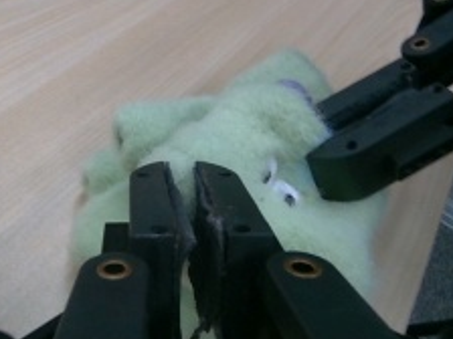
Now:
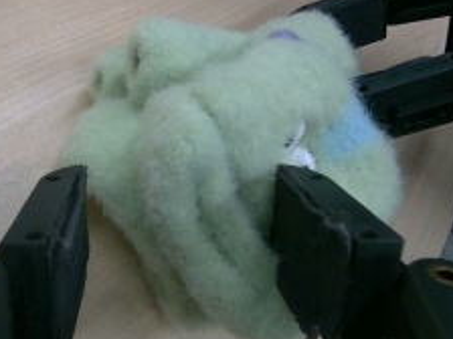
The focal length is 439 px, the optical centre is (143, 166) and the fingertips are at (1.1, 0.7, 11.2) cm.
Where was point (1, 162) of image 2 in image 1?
[25, 258]
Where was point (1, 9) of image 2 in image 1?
[5, 142]
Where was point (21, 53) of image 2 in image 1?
[26, 171]
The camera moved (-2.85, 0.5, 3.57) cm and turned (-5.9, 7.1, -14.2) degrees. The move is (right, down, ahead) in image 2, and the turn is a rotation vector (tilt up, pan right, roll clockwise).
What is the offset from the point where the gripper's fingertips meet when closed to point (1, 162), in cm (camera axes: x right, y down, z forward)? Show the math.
Same point in image 1: (25, 258)
Lens distortion: small
Without the rotation = (25, 258) rotated by (5.9, -7.1, 14.2) degrees = (-48, 176)
Disparity in x = -48 - 1 = -49 px
Pixels from centre = -48 - 143 = -191 px
Depth = (focal length * move right - pixels from centre * move ahead) / disparity = (439 * (-2.85) - (-191) * 3.57) / (-49) = (-1251.15 - (-681.87)) / (-49) = -569.28 / (-49) = 11.6 cm
Right of the camera = (x - centre x) * depth / focal length = (1 - 143) * 11.6 / 439 = -3.8 cm
Down from the camera = (y - centre y) * depth / focal length = (162 - 166) * 11.6 / 439 = -0.1 cm
Offset = (right, down, depth) - fingertips = (-3.8, -0.1, 11.6) - (1.1, 0.7, 11.2) = (-4.9, -0.8, 0.4) cm
If I closed now, would that point be between the fingertips? maybe
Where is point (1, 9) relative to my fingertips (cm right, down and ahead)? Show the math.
Same point in image 1: (5, 142)
Lens distortion: small
Without the rotation = (5, 142) rotated by (5.9, -7.1, 14.2) degrees = (-43, 52)
Disparity in x = -43 - 1 = -44 px
Pixels from centre = -43 - 143 = -186 px
Depth = (focal length * move right - pixels from centre * move ahead) / disparity = (439 * (-2.85) - (-186) * 3.57) / (-44) = (-1251.15 - (-664.02)) / (-44) = -587.13 / (-44) = 13.3 cm
Right of the camera = (x - centre x) * depth / focal length = (1 - 143) * 13.3 / 439 = -4.3 cm
Down from the camera = (y - centre y) * depth / focal length = (9 - 166) * 13.3 / 439 = -4.8 cm
Offset = (right, down, depth) - fingertips = (-4.3, -4.8, 13.3) - (1.1, 0.7, 11.2) = (-5.4, -5.5, 2.1) cm
If I closed now, would that point be between the fingertips? no
